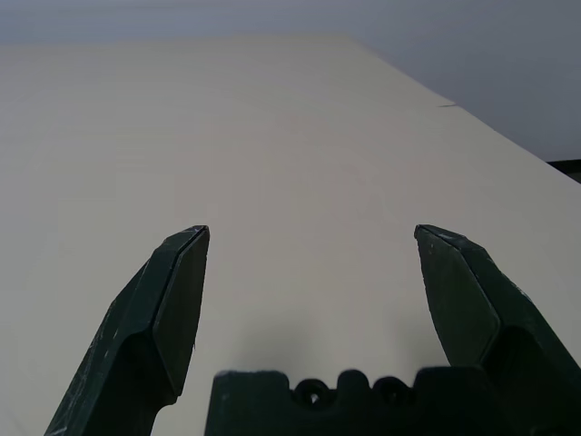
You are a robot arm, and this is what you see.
In this image, the depth of the point at (372, 207) is roughly 0.287 m.
From where the picture was taken, the point at (34, 142) is about 0.397 m away.
The difference in camera distance, the point at (119, 247) minus the point at (549, 413), is 0.182 m.
The distance of the point at (399, 236) from the point at (372, 207) is about 0.039 m.
